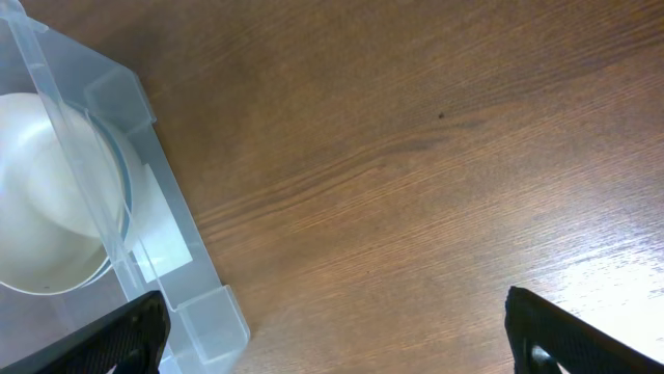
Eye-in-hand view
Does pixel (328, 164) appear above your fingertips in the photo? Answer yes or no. Yes.
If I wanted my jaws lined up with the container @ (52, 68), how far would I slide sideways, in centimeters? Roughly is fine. For the container @ (52, 68): 22 centimeters to the left.
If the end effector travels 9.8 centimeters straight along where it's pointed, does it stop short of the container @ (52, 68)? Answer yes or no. Yes
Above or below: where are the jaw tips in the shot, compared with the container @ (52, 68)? The jaw tips appear below the container @ (52, 68) in the shot.
